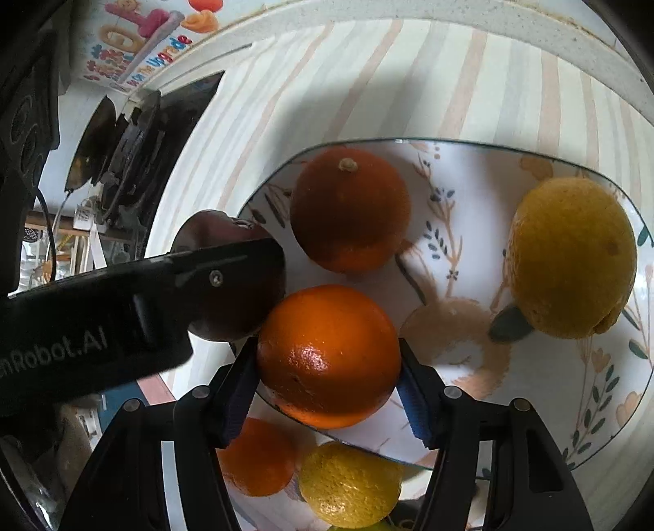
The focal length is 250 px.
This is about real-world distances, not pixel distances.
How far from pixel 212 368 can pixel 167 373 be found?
0.344 ft

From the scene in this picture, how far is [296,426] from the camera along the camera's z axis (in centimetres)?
15.9

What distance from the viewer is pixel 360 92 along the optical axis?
0.503 ft

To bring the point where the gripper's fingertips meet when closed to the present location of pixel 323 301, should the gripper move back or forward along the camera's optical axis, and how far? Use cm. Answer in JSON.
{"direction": "back", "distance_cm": 3.9}

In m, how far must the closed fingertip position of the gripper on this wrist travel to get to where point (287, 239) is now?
0.072

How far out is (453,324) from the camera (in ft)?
0.372

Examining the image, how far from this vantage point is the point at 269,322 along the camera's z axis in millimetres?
95

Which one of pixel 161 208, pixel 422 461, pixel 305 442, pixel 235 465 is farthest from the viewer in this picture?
pixel 161 208

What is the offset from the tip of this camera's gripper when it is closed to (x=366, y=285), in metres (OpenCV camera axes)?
(0.021, -0.033, 0.007)

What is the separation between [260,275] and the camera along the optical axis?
0.097 m

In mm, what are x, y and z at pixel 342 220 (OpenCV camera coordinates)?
(6, -21, 91)

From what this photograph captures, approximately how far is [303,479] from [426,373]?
9.0 centimetres

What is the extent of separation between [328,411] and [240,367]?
3.6 cm

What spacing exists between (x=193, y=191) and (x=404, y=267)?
23.4 centimetres

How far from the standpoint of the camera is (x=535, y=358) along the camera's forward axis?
0.090 metres

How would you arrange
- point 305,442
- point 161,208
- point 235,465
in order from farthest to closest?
point 161,208 → point 305,442 → point 235,465

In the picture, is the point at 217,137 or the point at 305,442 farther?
the point at 217,137

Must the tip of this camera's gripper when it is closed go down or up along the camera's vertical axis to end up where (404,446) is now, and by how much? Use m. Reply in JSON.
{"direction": "down", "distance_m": 0.048}

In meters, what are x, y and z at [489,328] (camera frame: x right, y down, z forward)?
(0.081, 0.025, 0.104)

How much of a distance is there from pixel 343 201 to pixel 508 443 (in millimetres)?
99

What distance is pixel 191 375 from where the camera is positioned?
0.221 meters

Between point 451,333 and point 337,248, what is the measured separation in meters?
0.072

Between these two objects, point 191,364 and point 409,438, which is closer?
point 409,438

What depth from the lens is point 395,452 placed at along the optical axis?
0.331 ft

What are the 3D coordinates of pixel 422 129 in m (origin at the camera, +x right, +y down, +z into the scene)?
(0.061, -0.094, 0.132)

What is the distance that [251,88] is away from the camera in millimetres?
215

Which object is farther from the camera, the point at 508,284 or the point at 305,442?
the point at 305,442
